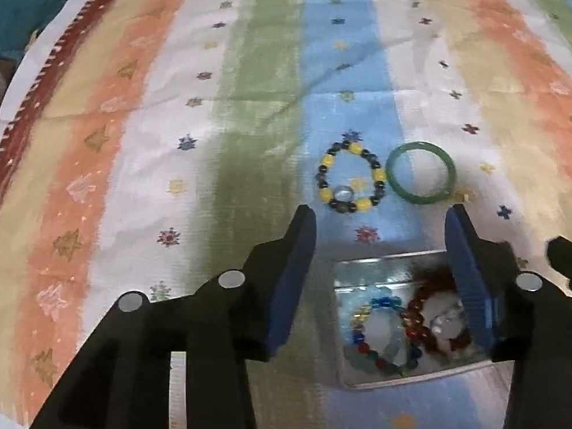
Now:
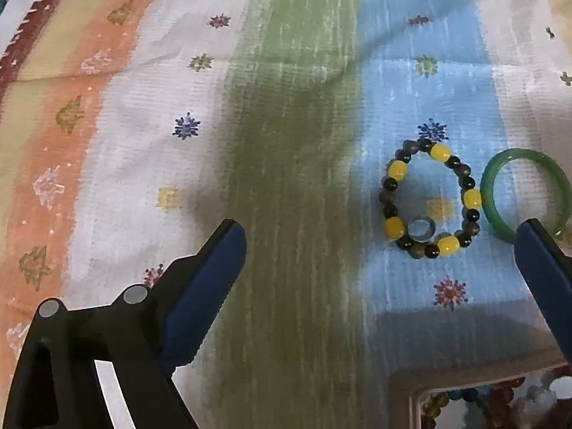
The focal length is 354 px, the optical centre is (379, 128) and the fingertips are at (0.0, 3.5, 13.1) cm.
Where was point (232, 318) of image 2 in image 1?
[219, 255]
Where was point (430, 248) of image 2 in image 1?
[351, 206]
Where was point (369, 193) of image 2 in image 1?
[309, 176]
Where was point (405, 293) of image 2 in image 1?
[336, 235]
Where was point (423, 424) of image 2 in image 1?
[354, 325]
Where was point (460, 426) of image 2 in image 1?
[384, 329]
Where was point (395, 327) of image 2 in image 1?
[329, 256]
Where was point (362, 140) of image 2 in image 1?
[305, 145]
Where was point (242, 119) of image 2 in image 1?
[225, 136]
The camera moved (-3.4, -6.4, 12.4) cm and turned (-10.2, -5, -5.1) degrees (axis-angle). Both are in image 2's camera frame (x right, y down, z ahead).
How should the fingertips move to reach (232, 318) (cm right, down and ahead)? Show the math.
In image 1: (219, 255)
Lens distortion: too large to triangulate
Estimated depth ≈ 17.4 cm
Right of the camera ≈ -8.7 cm
Down from the camera ≈ 11.2 cm
From the fingertips = (right, down, depth) − fingertips = (-8.7, 11.2, 17.4) − (0.0, 3.5, 13.1) = (-8.7, 7.7, 4.3) cm
Would closing now pinch that exact spot? no
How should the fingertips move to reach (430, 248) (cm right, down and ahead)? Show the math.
In image 1: (351, 206)
Lens distortion: small
With the camera's turn undone = (351, 206) rotated by (10.2, 5, 5.1) degrees = (378, 140)
Parallax in y = 140 − 248 = -108 px
Pixels from centre = 140 − 128 = 12 px
Depth = (focal length × move down − pixels from centre × move ahead) / parallax = (354 × (-6.4) − 12 × 12.4) / (-108) = (-2265.6 − 148.8) / (-108) = -2414.4 / (-108) = 22.4 cm
Right of the camera ≈ 3.4 cm
Down from the camera ≈ 8.0 cm
From the fingertips = (right, down, depth) − fingertips = (3.4, 8.0, 22.4) − (0.0, 3.5, 13.1) = (3.4, 4.5, 9.3) cm
Would closing now pinch that exact spot? no
